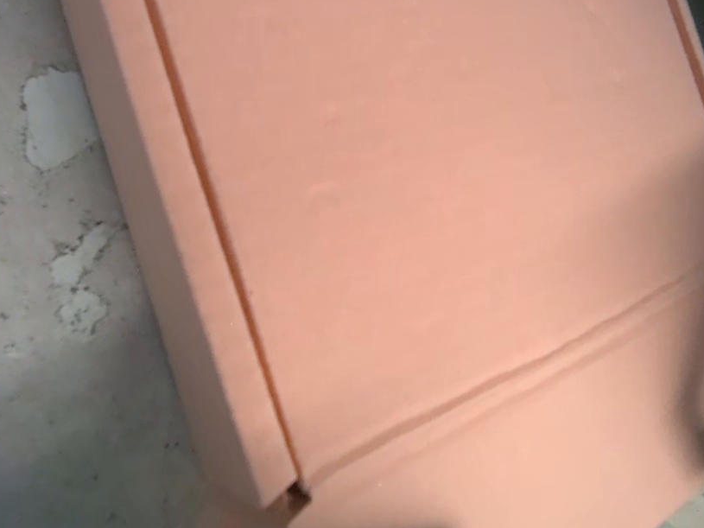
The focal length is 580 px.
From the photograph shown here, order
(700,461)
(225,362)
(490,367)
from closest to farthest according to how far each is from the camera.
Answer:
(225,362), (490,367), (700,461)

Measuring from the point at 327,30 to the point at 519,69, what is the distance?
0.047m

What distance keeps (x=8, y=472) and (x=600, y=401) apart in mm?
117

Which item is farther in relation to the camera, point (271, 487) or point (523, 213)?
point (523, 213)

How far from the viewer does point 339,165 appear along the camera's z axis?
10.2 cm

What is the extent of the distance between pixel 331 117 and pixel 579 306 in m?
0.066

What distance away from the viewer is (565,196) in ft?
0.421

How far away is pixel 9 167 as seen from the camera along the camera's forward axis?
0.115m

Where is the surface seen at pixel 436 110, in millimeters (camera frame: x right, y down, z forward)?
(17, -28, 115)

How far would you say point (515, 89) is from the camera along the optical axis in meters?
0.127

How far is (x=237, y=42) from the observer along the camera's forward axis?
9.7 centimetres

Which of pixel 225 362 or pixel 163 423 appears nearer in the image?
pixel 225 362

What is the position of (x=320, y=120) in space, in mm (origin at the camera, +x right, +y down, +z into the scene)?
(-6, -23, 102)

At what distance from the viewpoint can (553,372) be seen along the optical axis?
0.392 ft

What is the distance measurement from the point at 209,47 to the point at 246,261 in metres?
0.033

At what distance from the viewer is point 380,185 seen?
10.6 cm

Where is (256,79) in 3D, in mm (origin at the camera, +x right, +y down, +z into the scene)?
(-16, -29, 98)

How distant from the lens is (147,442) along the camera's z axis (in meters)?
0.118

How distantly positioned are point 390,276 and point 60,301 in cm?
6.5

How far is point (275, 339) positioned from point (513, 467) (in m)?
0.052

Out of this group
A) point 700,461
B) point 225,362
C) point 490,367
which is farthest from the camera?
point 700,461

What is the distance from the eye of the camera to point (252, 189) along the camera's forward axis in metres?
0.094

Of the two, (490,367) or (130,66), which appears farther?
(490,367)
